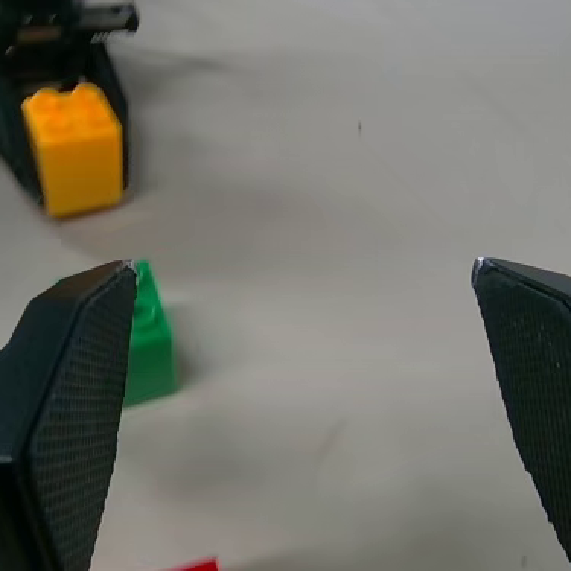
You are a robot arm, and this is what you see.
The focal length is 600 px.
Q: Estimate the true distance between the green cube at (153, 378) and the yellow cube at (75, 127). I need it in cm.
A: 10.0 centimetres
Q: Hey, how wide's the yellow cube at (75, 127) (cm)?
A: 3.3 centimetres
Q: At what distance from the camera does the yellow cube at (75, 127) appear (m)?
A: 0.227 metres
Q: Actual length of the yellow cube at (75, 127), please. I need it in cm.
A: 4.7 centimetres
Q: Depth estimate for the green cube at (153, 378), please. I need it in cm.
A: 18.7 centimetres
